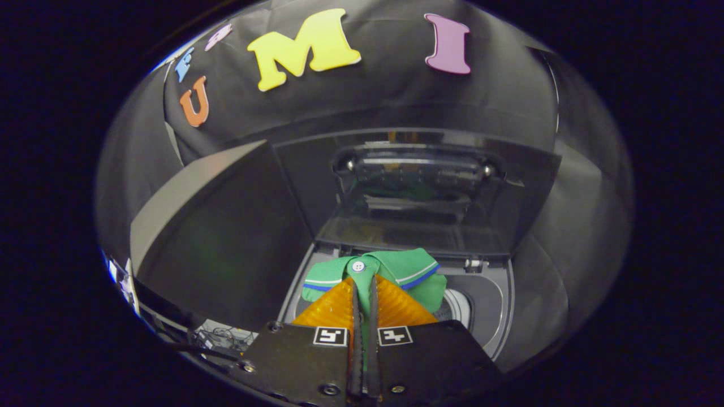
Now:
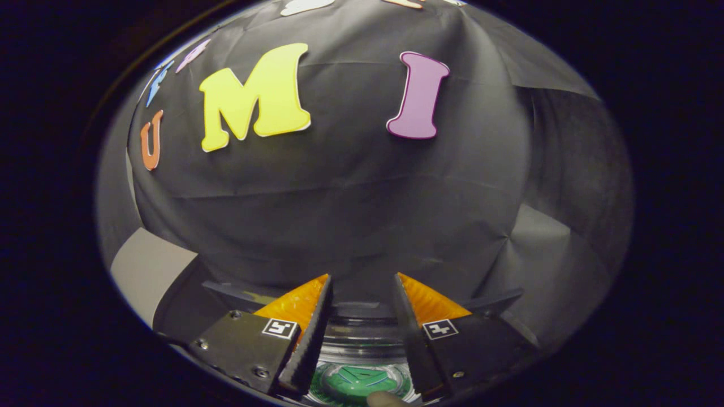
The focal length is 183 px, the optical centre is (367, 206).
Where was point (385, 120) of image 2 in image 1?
[423, 57]
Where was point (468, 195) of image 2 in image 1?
[503, 124]
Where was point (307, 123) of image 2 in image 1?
[358, 58]
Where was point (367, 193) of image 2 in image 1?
[415, 114]
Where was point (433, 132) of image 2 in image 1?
[468, 70]
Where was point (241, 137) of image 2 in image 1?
[298, 73]
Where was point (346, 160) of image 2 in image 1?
[395, 86]
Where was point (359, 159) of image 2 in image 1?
[406, 86]
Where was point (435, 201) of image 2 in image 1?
[475, 127]
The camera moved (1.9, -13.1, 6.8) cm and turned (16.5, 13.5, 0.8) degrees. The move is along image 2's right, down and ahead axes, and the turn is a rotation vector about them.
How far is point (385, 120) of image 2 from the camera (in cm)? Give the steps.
Same point in image 1: (423, 57)
Lens distortion: too large to triangulate
Depth ≈ 39.9 cm
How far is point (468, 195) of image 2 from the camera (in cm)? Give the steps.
Same point in image 1: (503, 124)
Lens distortion: too large to triangulate
Depth ≈ 48.4 cm
